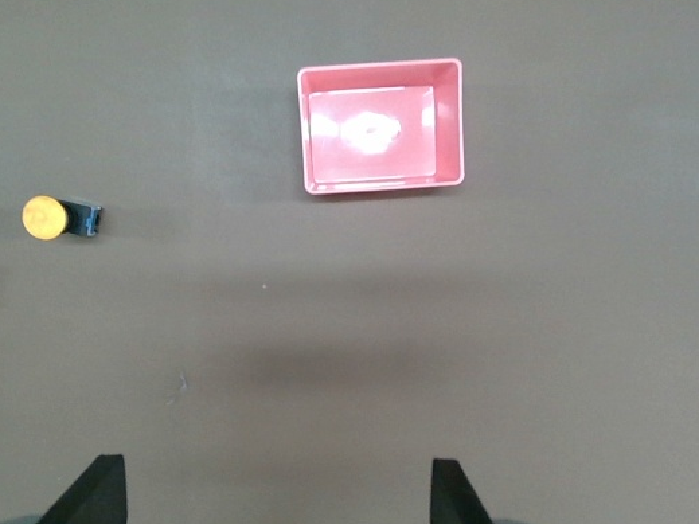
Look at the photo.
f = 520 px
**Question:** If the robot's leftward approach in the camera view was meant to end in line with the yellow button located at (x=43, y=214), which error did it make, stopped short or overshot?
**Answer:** stopped short

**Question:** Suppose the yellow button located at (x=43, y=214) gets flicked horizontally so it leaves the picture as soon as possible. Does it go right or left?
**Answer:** left

